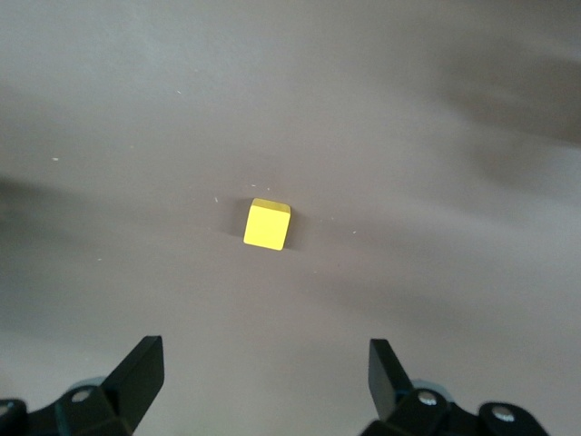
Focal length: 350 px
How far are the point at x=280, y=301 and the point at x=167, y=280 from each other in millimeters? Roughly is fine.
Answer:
roughly 167 mm
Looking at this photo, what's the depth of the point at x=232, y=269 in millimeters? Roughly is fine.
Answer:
Roughly 501 mm from the viewpoint.
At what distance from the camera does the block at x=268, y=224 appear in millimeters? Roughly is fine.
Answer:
432 mm.
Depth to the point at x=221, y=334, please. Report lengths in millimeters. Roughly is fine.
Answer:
The point at x=221, y=334 sits about 528 mm away.
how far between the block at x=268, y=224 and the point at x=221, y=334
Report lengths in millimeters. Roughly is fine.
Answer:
Straight line: 208 mm.
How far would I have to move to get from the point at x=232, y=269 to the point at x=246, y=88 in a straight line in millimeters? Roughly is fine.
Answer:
They're about 245 mm apart.
